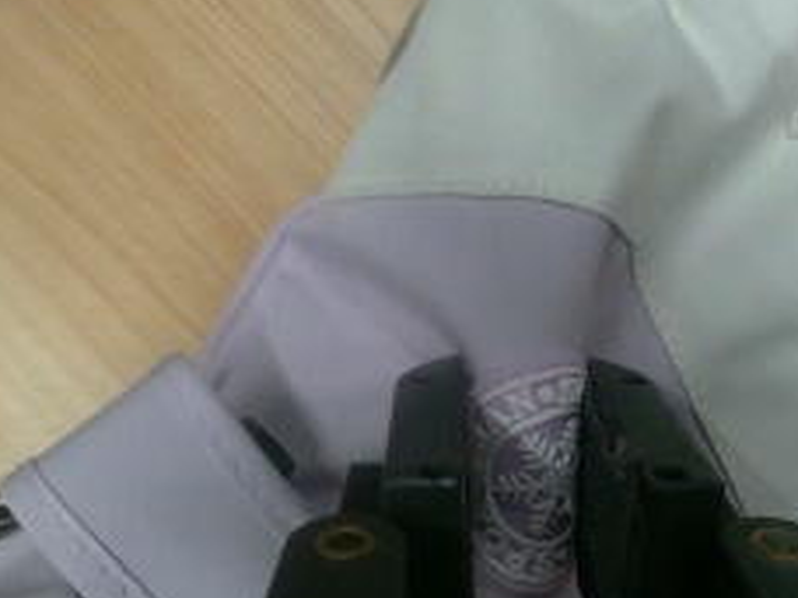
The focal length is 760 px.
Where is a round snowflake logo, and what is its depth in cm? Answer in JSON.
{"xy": [519, 484], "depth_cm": 10.4}
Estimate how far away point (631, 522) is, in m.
0.08
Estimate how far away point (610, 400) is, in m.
0.09
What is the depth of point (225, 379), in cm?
12.9
